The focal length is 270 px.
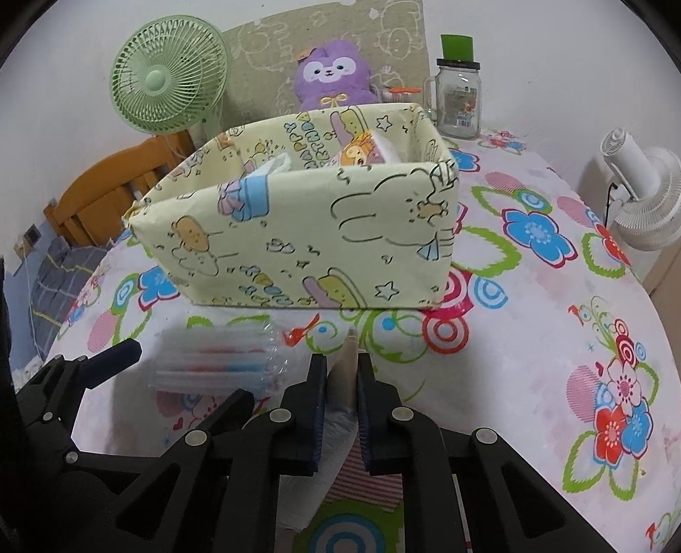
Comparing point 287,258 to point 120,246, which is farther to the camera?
point 120,246

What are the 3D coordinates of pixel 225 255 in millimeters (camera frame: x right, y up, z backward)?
(-64, 12, -141)

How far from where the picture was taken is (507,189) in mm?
254

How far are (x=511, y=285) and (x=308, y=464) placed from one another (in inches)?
6.90

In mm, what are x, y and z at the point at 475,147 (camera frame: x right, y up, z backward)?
(208, 204, -350)

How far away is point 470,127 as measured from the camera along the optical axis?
35.5 cm

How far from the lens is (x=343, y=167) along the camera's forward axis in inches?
4.09

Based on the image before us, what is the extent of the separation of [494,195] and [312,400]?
273 mm

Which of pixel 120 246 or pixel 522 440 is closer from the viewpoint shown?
pixel 522 440

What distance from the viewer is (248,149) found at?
0.786 feet

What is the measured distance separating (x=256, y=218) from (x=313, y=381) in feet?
0.256

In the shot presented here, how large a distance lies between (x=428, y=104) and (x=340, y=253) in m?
0.463

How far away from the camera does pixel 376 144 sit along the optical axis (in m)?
0.129

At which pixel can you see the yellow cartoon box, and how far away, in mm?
(305,238), 129 mm

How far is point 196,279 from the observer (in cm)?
15.9

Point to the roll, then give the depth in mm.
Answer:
(346, 367), 106 mm

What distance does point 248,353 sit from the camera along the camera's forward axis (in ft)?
0.537

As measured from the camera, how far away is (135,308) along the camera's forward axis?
0.708 feet

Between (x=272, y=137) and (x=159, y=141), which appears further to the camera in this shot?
(x=159, y=141)
